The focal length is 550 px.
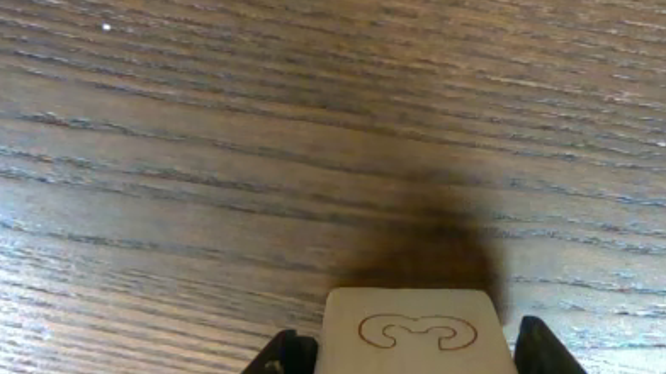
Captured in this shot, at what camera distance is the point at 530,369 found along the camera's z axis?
3.26 inches

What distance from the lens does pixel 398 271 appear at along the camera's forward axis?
103mm

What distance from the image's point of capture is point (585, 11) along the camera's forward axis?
0.087 meters

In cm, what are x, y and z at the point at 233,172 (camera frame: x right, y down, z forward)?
(-1.7, -0.3, 10.0)

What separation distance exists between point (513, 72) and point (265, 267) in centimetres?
5.7

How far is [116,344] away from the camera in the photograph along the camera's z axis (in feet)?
0.369

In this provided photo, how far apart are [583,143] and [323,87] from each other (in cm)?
4.7

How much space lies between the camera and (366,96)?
9.4cm

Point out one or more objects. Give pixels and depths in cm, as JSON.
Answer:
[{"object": "yellow-framed block", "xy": [413, 368], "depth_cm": 7.9}]

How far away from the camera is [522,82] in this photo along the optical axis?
0.091 meters

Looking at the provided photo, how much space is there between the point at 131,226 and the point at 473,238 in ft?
0.204

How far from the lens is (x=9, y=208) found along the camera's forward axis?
106mm

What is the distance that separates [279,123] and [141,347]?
2.07 inches

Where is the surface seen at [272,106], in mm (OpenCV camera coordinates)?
(-10, -14, 96)

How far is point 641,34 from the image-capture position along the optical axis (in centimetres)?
8.7
